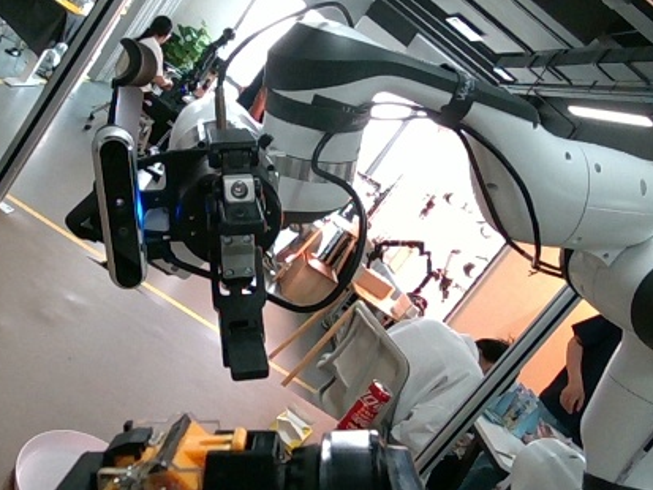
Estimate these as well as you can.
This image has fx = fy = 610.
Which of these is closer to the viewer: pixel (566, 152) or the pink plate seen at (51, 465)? pixel (566, 152)
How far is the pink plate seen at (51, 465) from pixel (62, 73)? ~836 mm
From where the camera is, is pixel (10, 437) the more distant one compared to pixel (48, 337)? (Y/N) N
